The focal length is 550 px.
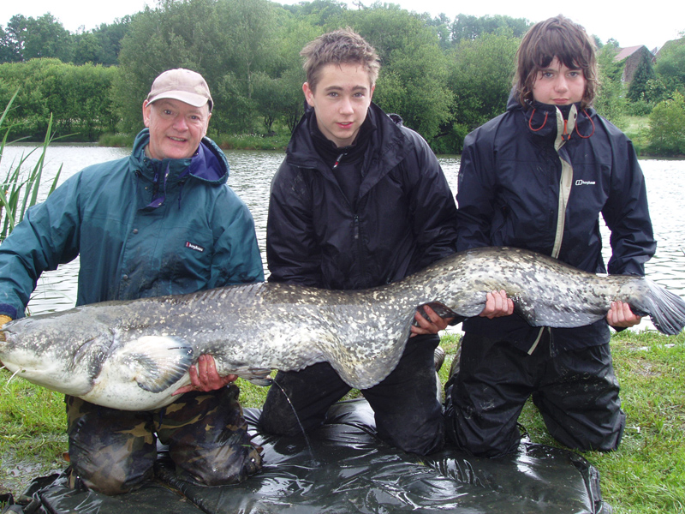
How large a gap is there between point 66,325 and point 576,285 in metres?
2.88

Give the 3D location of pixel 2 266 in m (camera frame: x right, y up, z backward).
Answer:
(-1.89, -0.05, -2.99)

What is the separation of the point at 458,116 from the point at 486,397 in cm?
4268

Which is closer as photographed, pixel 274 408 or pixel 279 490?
pixel 279 490

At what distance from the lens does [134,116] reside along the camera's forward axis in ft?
124

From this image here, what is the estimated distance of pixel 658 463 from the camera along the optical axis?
10.7 feet

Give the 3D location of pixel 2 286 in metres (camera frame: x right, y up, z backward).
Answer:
(-1.85, -0.16, -2.93)

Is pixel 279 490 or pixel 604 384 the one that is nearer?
pixel 279 490

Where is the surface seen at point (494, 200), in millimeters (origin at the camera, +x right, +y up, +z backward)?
(1012, 380, -3656)

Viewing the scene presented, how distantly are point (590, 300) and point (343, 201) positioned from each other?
5.27ft

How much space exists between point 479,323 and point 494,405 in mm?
526

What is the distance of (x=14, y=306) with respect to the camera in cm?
292

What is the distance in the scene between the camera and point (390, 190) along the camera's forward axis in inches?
142

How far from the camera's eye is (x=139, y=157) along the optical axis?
339 cm

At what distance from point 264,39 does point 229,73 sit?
13.3 feet

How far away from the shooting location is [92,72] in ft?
152

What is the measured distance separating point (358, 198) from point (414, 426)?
59.0 inches

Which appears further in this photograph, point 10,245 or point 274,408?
point 274,408

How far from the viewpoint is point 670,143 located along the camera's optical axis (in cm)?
3563

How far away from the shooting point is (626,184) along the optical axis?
11.5 ft

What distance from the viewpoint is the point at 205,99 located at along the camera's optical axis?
137 inches
